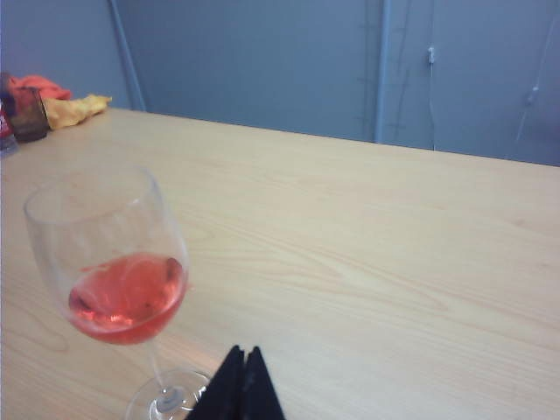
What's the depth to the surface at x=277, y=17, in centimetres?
~188.1 centimetres.
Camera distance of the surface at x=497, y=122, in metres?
~1.657 metres.
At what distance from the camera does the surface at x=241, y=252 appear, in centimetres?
~48.5 centimetres.
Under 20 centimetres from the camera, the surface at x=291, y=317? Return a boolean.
False
